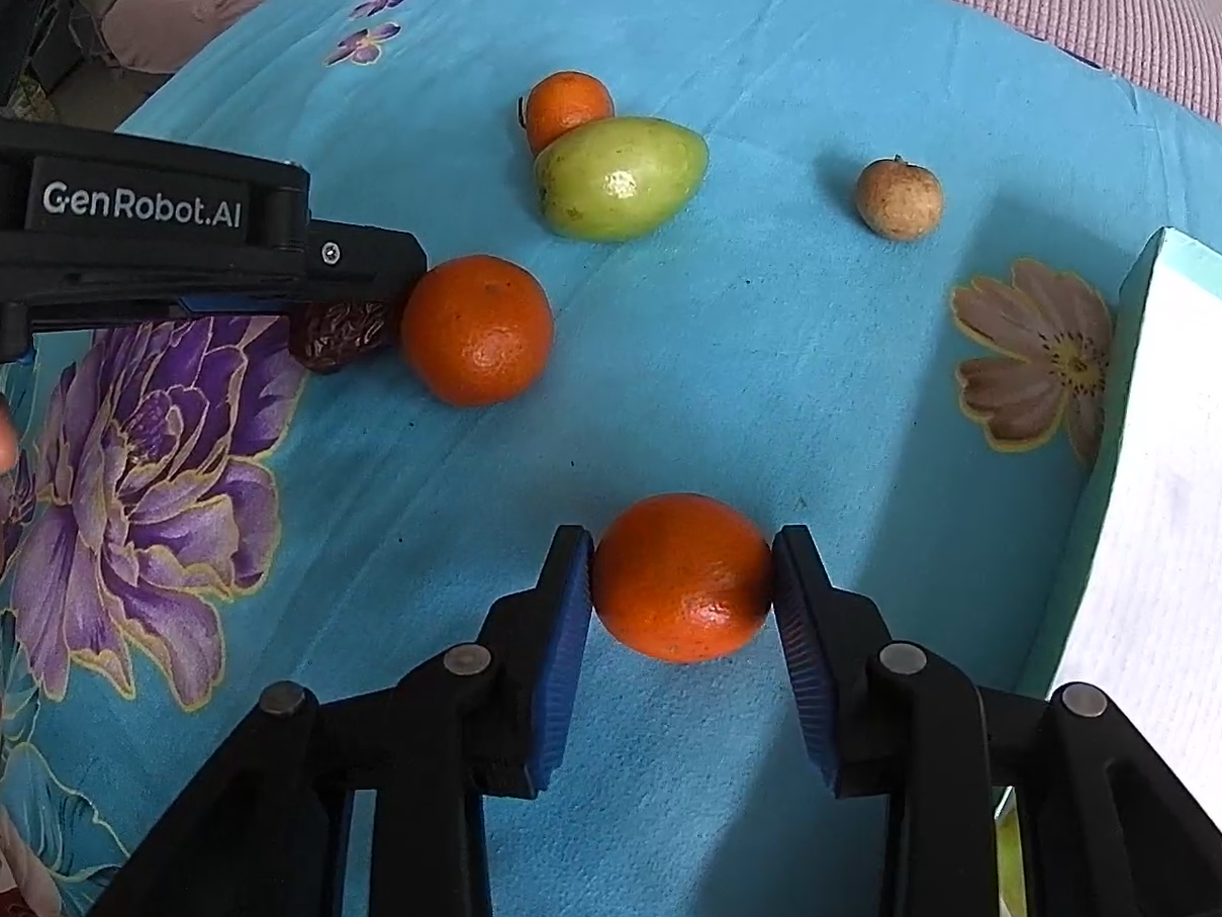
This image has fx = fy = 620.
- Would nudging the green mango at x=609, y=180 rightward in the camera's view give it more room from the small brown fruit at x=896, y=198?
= no
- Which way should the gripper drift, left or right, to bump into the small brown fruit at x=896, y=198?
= right
